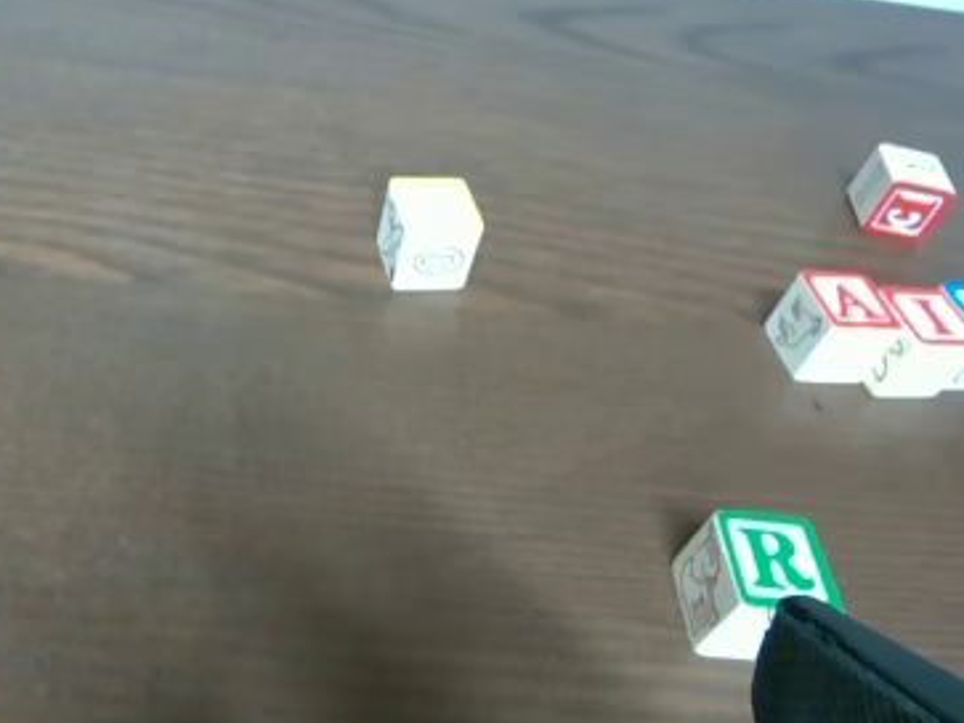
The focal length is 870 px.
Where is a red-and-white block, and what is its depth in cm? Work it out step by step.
Pixel: (936, 346)
Opposite edges: (924, 288), (924, 397)
Size in the image = 397 - 288 = 109 px
Real size: about 4.1 cm
Distance from the camera = focal length * real size / size in the image = 870 * 4.1 / 109 = 32.7 cm
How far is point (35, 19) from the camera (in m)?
0.419
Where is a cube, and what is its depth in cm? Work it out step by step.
Pixel: (898, 187)
Opposite edges: (890, 238), (912, 150)
Size in the image = sqrt((912 - 890)^2 + (238 - 150)^2) = 91 px
Real size: about 4.1 cm
Distance from the camera = focal length * real size / size in the image = 870 * 4.1 / 91 = 39.2 cm
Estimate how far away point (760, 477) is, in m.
0.292
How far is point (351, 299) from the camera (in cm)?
32.0
